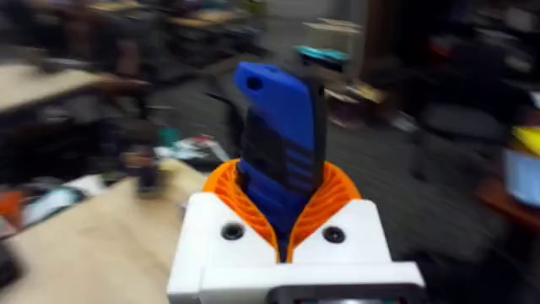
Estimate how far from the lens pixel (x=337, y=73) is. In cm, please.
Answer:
about 356.3 centimeters
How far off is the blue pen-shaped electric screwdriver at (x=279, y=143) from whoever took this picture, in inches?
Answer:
about 6.4 inches
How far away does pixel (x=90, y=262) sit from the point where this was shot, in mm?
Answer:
about 721 millimeters
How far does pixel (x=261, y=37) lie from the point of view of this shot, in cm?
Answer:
about 527.1 centimeters
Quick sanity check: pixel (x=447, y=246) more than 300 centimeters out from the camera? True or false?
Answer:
false
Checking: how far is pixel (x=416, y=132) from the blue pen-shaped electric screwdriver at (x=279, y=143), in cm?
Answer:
about 332.7 centimeters
